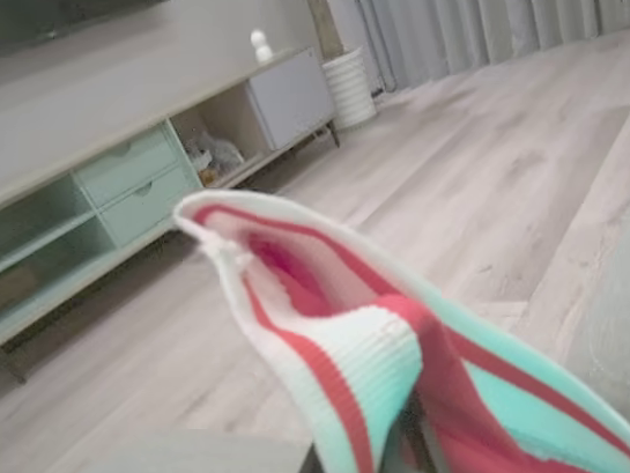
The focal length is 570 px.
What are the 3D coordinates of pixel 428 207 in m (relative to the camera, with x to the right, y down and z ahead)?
(0.358, -0.088, 1.823)

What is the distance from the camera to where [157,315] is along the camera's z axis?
1907mm

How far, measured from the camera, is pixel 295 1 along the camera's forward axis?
11.179 feet

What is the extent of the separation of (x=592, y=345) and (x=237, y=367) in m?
1.04

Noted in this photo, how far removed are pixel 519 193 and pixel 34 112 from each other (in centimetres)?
173.6

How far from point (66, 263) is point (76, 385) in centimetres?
58.2

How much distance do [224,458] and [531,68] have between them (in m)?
2.99

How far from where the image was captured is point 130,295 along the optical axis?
2196 mm

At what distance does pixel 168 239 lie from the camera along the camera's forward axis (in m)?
2.67

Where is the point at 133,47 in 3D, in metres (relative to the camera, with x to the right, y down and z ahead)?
(-0.740, -0.757, 2.625)

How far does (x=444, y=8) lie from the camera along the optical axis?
356.5cm

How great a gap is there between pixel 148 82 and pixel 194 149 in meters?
0.32

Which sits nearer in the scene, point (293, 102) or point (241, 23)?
point (293, 102)

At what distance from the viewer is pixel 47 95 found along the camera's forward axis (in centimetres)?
231.6

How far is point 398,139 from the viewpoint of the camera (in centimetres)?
278.5

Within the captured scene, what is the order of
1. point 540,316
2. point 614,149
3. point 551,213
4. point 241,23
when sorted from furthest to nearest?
1. point 241,23
2. point 614,149
3. point 551,213
4. point 540,316

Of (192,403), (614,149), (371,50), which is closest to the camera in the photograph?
(192,403)

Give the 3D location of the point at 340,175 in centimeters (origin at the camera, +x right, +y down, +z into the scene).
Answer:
(11.6, -25.7, 258.9)

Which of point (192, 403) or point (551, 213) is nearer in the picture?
point (192, 403)

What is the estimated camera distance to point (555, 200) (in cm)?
151.0

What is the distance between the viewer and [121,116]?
2548 mm

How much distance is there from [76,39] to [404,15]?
201.8 centimetres

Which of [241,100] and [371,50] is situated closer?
[241,100]
